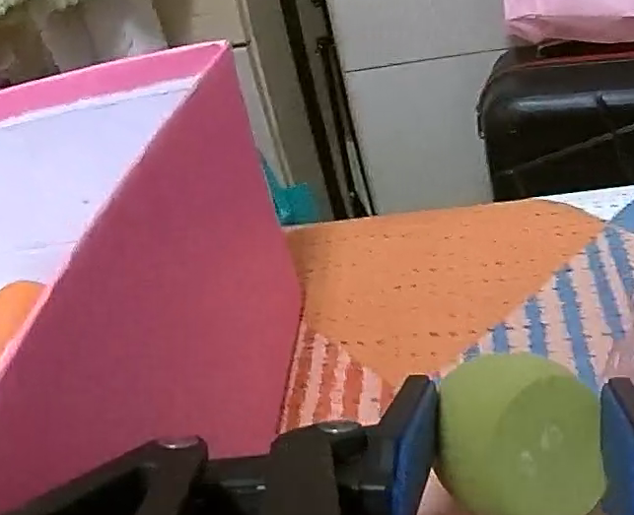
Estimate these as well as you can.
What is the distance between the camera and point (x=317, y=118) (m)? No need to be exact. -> 0.82m
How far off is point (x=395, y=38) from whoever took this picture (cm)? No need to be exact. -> 96cm
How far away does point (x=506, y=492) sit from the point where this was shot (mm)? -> 140mm
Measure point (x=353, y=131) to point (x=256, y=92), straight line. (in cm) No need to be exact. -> 20cm
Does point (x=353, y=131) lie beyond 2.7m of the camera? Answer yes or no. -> no
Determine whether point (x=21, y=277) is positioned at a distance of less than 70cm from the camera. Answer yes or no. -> yes
